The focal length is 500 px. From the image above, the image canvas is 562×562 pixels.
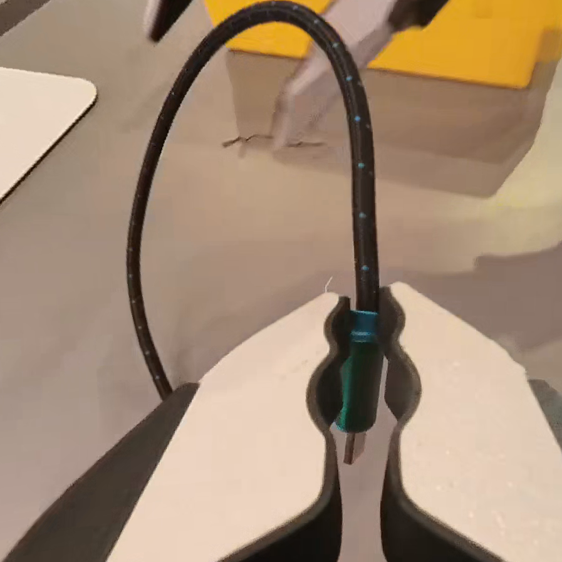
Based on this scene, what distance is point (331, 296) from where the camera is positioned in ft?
0.40

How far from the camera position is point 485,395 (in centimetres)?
8.3

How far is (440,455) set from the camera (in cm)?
7.3

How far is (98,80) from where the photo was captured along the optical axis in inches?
19.13

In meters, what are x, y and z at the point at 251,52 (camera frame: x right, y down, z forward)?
(-0.018, -0.195, 0.479)

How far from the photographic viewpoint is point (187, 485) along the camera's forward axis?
7.4 centimetres

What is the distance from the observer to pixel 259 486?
0.237ft

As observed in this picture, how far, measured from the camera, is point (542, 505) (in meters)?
0.06

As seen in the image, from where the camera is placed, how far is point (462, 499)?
6.5cm

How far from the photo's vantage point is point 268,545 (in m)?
0.06
